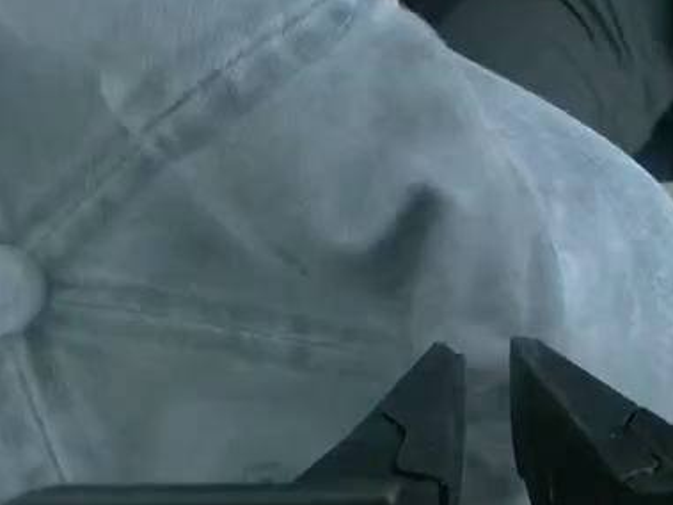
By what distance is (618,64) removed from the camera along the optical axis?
469 mm

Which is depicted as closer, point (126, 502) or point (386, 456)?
point (126, 502)

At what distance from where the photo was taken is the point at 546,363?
0.087 meters

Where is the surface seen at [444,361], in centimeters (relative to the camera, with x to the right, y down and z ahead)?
(1.8, 1.8, 9.1)

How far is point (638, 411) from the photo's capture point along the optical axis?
68 mm

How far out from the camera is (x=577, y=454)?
2.63 inches

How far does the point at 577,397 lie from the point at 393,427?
0.026 meters

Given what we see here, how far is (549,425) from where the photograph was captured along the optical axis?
78mm

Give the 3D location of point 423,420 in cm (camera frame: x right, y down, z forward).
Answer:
(1.1, 2.1, 7.1)

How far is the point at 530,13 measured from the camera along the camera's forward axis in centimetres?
45.1

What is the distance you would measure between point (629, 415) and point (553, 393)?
0.011 m

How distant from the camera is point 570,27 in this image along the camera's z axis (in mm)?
452

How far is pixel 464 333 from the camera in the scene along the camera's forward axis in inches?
4.72

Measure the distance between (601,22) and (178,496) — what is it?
0.524 m

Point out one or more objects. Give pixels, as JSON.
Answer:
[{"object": "pale grey fabric cap", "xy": [265, 212]}, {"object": "grey hat", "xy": [302, 230]}]
